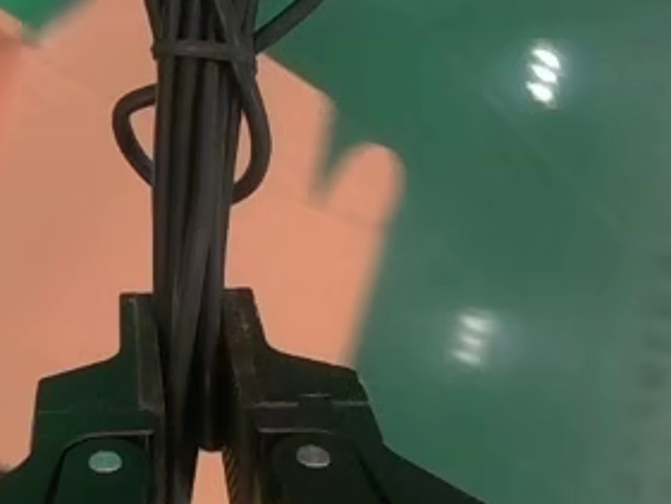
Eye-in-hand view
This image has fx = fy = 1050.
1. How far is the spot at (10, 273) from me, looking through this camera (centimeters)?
37.4 cm.
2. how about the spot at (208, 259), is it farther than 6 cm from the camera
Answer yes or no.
Yes.
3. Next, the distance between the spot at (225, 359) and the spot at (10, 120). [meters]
0.258 m.
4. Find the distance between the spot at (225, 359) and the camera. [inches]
5.5 in.
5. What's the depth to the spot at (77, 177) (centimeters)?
39.7 cm.
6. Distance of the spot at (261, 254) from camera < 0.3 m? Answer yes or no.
No.
